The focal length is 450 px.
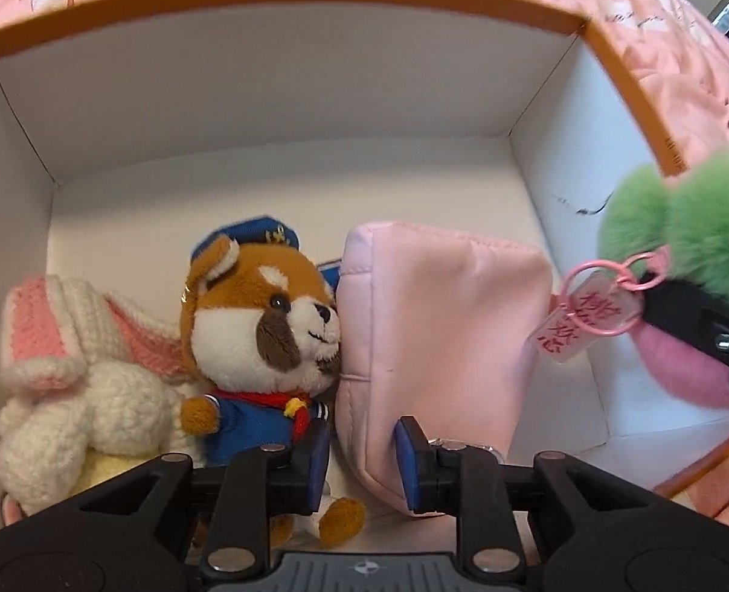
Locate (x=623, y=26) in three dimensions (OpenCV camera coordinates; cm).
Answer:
(37.9, -40.6, 49.7)

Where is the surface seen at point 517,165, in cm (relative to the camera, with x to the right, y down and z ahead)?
(10.3, -9.0, 28.4)

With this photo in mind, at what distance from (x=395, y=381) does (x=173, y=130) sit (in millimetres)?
172

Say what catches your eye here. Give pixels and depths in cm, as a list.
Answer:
- crochet bunny [79, 383]: 11.7 cm
- red panda plush [260, 353]: 15.1 cm

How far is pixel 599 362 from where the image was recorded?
0.770ft

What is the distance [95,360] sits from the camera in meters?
0.143

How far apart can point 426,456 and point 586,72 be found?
220mm

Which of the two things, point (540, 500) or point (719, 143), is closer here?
point (540, 500)

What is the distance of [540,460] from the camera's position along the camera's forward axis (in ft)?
0.298

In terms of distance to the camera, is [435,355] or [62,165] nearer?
[435,355]

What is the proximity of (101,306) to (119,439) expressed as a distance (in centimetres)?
6.6

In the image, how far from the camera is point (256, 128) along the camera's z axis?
232 millimetres

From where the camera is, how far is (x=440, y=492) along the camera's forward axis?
3.79 inches

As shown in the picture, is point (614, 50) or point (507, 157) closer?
point (614, 50)

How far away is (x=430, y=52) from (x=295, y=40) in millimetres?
69

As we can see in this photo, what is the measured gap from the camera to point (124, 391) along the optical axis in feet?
0.409

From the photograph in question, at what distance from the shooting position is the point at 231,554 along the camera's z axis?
59mm

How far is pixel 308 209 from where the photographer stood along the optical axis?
238 millimetres
